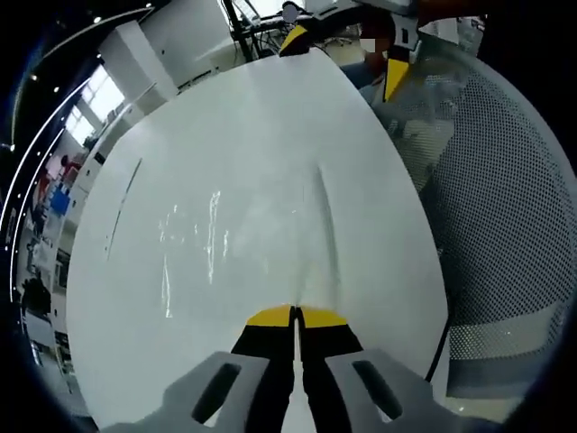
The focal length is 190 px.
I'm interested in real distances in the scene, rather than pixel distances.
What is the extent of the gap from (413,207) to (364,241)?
70mm

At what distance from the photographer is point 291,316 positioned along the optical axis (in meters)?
0.094

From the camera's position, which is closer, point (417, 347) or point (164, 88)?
point (417, 347)

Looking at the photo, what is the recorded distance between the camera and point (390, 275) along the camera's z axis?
0.158m

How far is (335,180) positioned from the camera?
0.715ft

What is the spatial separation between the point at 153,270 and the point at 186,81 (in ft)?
16.486

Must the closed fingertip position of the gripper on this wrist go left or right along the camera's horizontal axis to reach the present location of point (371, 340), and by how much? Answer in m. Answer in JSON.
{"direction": "right", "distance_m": 0.074}

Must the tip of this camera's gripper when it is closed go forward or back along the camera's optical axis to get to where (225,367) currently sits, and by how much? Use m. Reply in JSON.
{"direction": "back", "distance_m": 0.075}

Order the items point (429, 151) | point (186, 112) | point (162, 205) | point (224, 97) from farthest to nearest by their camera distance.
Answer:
1. point (186, 112)
2. point (224, 97)
3. point (162, 205)
4. point (429, 151)

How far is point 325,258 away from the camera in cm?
18.1

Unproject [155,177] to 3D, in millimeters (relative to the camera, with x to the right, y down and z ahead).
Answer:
(-299, -86, 330)

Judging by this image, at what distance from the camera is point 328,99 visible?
0.985 ft

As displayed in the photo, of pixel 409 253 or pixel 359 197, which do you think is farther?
pixel 359 197

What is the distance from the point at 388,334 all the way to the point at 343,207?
0.453ft

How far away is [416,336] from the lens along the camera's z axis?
0.124 metres

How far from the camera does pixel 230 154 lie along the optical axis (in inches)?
11.28

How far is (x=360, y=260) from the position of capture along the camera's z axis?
0.172 meters

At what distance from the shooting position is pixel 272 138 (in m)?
0.279

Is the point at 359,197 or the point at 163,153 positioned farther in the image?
the point at 163,153

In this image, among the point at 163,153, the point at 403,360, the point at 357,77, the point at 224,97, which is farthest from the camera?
the point at 357,77

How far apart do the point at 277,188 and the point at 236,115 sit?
0.230 m

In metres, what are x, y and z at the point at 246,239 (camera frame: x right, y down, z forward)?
(-0.052, 0.026, 0.211)

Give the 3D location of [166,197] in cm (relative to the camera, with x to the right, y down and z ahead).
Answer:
(-22.6, -3.5, 28.6)

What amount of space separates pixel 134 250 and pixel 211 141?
0.832ft

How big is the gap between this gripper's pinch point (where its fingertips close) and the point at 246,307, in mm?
80

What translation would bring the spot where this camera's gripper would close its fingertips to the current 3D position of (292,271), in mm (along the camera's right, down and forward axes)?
(2, 3, 59)

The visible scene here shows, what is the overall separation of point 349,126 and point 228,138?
20.8cm
